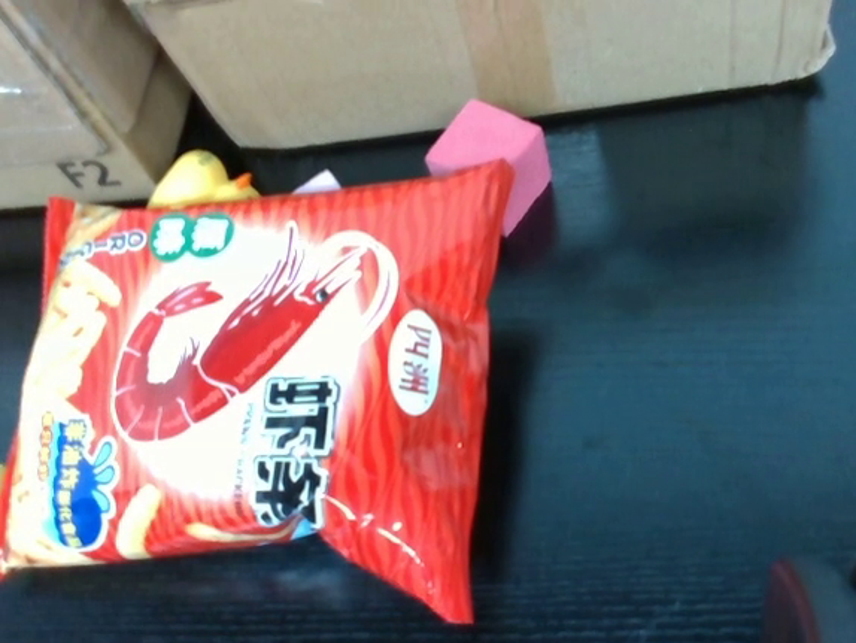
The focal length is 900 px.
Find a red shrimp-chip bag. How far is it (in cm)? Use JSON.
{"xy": [257, 372], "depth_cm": 30.6}
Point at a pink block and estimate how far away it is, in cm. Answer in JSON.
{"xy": [485, 133], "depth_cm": 38.1}
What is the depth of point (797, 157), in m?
0.38
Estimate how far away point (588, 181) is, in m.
0.40
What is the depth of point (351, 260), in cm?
31.1
